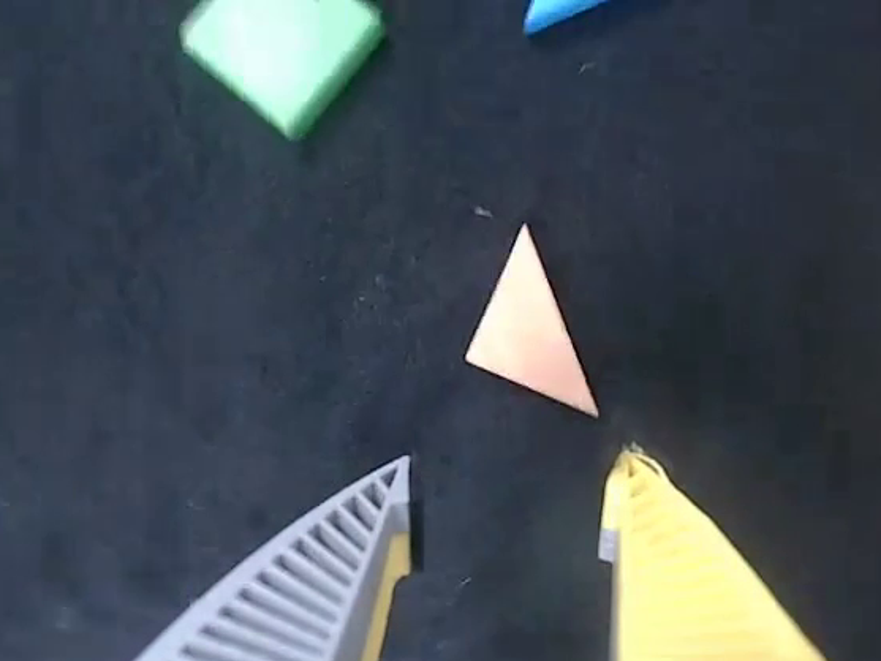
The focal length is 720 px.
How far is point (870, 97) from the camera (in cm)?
16.6
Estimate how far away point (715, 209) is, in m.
0.169
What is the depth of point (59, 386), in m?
0.179
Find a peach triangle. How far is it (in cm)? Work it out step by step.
Pixel: (530, 331)
Edge pixels: (465, 357), (562, 320)
Apparent size = sqrt((562 - 465)**2 + (357 - 320)**2) = 104 px
Actual size ~ 2.4 cm
Depth = focal length * actual size / apparent size = 720 * 2.4 / 104 = 16.6 cm
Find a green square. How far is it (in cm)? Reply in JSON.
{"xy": [283, 54], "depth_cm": 16.3}
